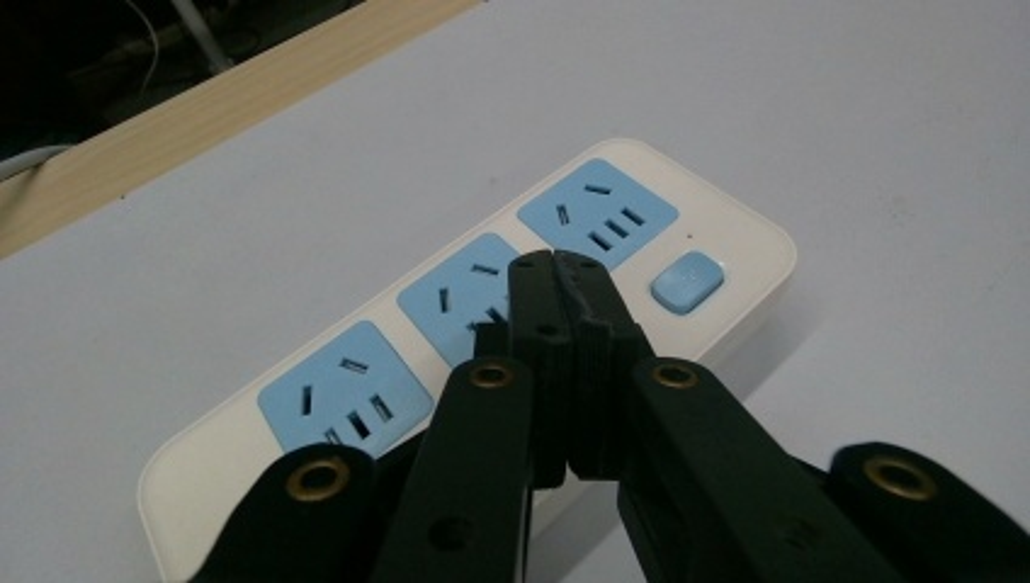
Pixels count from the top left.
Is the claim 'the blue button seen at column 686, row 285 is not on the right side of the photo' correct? No
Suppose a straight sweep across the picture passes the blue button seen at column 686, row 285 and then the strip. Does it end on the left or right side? Left
